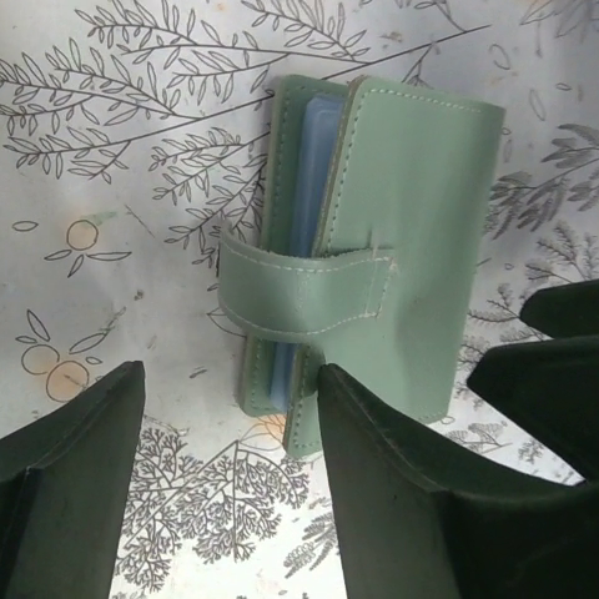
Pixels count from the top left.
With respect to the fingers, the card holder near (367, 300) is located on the right.
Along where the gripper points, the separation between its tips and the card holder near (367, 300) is 1.4 cm.
